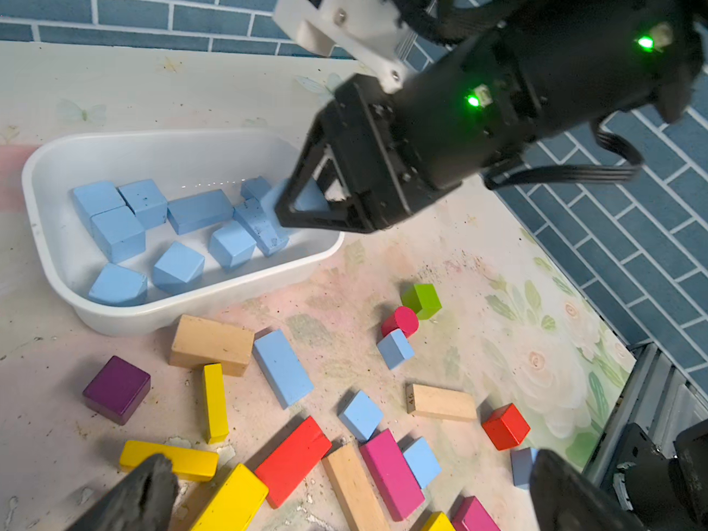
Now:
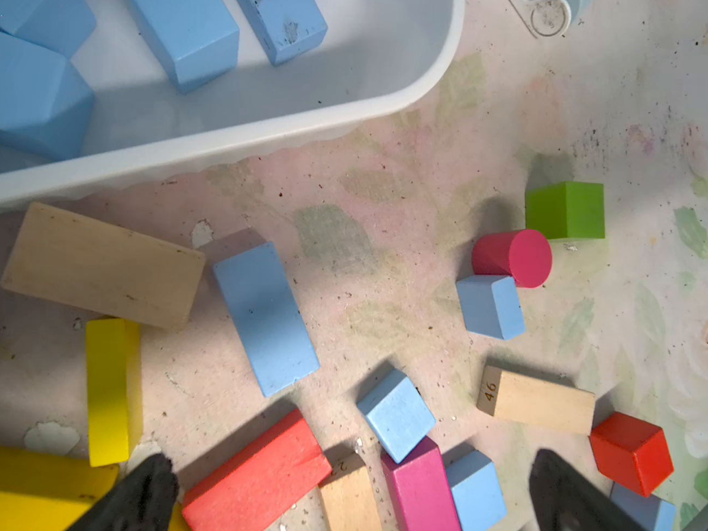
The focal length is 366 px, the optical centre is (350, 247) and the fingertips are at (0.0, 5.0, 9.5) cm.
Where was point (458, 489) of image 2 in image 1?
[407, 454]
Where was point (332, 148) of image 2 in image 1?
[299, 288]
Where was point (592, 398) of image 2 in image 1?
[472, 397]
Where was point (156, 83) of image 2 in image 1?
[218, 269]
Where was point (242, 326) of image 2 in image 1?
[271, 371]
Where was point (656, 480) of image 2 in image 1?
[522, 436]
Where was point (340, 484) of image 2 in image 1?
[338, 453]
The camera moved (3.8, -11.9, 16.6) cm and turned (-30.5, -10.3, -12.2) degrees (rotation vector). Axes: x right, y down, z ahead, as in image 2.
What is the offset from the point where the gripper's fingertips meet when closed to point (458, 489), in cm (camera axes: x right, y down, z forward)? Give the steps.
Same point in image 1: (407, 454)
Lens distortion: small
Without the rotation = (407, 454) rotated by (30.5, 10.3, 12.2) degrees = (444, 257)
Shift in y = 257 - 489 = -232 px
Pixels from centre = 257 - 247 = 10 px
Depth = (focal length · move down - pixels from centre · move ahead) / shift = (366 · (-11.9) - 10 · 16.6) / (-232) = (-4355.4 - 166) / (-232) = -4521.4 / (-232) = 19.5 cm
Right of the camera ≈ 5.8 cm
Down from the camera ≈ 12.0 cm
From the fingertips = (right, down, depth) - fingertips = (5.8, 12.0, 19.5) - (0.0, 5.0, 9.5) = (5.8, 7.0, 10.0) cm
Would the fingertips close on that exact spot? no
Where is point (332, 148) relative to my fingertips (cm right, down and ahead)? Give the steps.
Same point in image 1: (299, 288)
Lens distortion: small, but non-square pixels can throw off triangulation
Estimated depth ≈ 18.9 cm
Right of the camera ≈ -1.0 cm
Down from the camera ≈ -4.8 cm
From the fingertips = (right, down, depth) - fingertips = (-1.0, -4.8, 18.9) - (0.0, 5.0, 9.5) = (-1.0, -9.8, 9.4) cm
Would the fingertips close on that exact spot? no
